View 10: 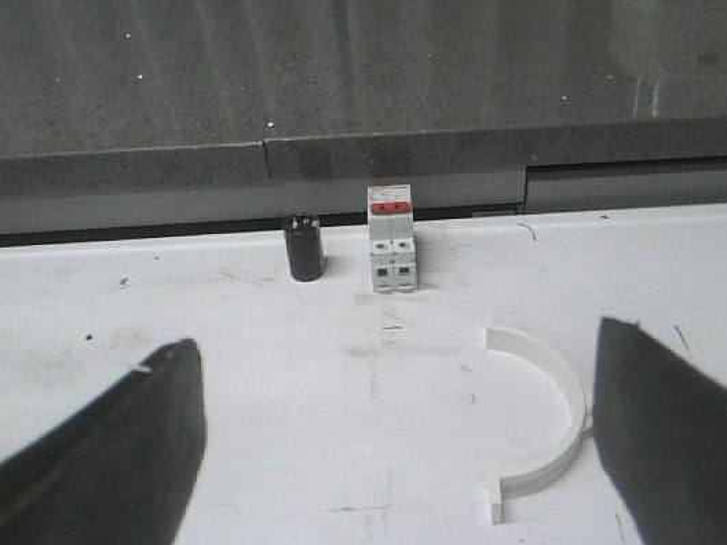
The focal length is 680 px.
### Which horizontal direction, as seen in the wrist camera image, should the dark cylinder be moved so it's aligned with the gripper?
right

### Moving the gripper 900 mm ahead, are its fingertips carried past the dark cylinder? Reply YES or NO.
YES

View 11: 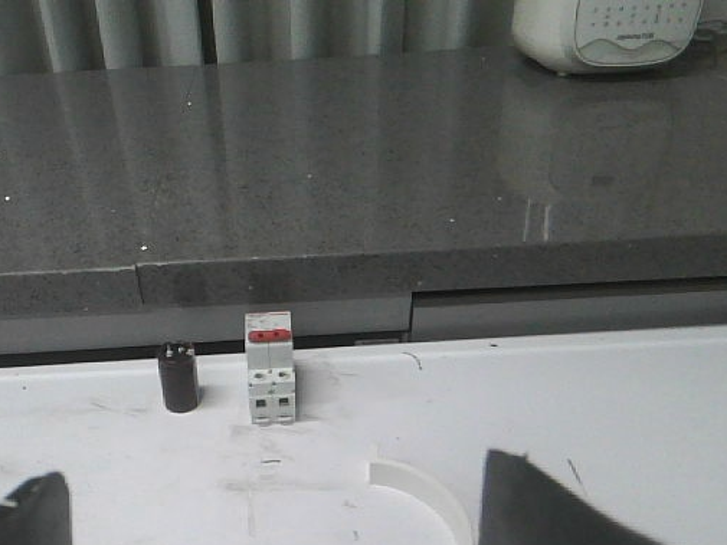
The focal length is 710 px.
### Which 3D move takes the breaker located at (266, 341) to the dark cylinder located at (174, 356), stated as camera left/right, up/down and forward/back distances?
left: 70 mm; down: 11 mm; forward: 19 mm

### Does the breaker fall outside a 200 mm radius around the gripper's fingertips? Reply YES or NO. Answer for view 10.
YES

